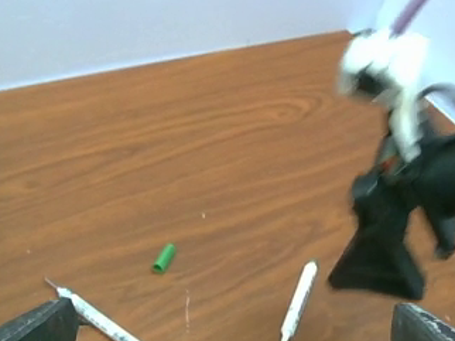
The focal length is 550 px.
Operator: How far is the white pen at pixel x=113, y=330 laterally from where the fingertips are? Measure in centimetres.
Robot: 11.9 centimetres left
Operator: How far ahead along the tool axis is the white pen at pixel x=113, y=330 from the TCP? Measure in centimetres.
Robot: 17.0 centimetres
